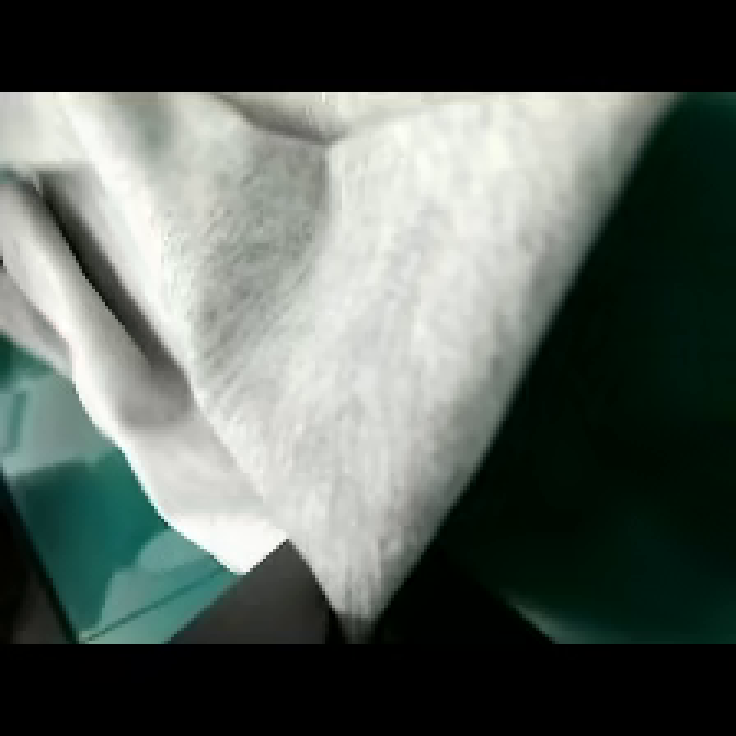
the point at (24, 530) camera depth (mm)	509
